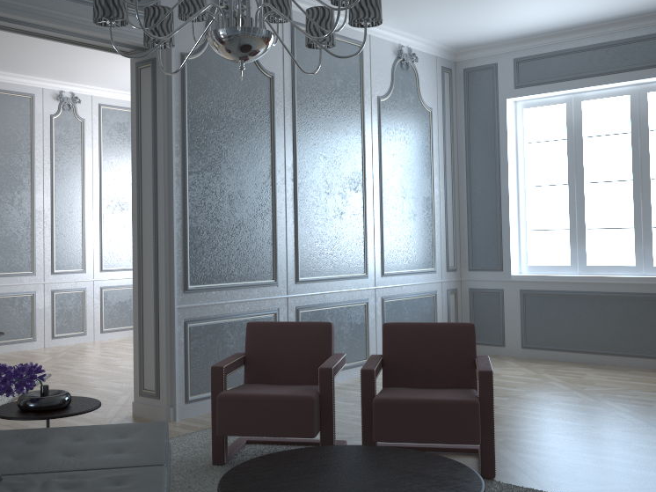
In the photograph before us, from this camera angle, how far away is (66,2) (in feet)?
13.2

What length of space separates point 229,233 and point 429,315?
246 cm

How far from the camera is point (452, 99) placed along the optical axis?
7.09m

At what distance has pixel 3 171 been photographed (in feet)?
24.8

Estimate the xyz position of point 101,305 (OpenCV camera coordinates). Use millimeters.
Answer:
(-2459, 648, 8430)

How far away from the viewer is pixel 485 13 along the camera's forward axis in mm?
5921

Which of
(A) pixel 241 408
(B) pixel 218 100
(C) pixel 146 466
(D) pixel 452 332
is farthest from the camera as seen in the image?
(B) pixel 218 100

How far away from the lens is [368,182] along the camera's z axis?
6.10 meters

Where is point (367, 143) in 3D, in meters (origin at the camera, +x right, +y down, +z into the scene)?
(0.31, -0.80, 6.09)

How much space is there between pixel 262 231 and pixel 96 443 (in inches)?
105

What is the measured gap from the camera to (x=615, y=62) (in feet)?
20.5

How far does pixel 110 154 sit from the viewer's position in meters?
8.52

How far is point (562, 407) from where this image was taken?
483 cm

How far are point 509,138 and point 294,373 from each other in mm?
3812

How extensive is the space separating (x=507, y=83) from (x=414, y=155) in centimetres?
110

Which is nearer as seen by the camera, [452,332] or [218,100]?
[452,332]

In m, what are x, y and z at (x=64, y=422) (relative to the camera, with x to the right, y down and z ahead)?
(-1.55, 1.03, 4.58)

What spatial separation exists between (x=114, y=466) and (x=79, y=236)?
6.25 m

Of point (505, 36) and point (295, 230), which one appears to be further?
point (505, 36)

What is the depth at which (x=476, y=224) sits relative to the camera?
278 inches

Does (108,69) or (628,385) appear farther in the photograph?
(108,69)

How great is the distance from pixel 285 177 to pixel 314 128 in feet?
1.58

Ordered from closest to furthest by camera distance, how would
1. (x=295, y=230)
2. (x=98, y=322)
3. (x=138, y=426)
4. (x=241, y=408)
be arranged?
1. (x=138, y=426)
2. (x=241, y=408)
3. (x=295, y=230)
4. (x=98, y=322)
